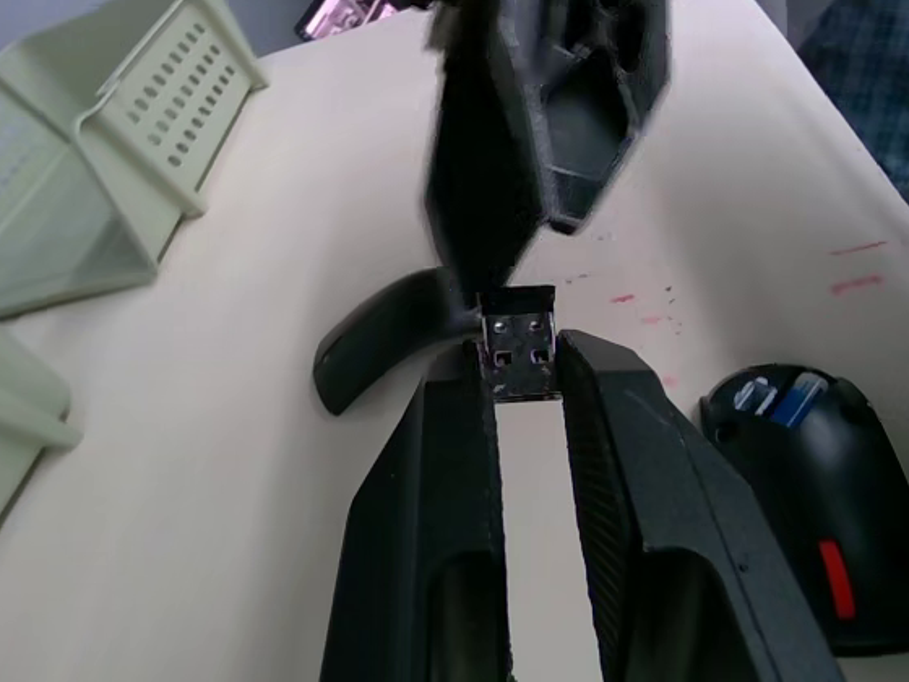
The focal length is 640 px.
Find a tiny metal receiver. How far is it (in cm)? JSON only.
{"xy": [518, 353], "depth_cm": 10.3}
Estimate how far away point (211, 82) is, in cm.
56.8
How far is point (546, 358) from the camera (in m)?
0.10
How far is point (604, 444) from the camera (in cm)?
7.1
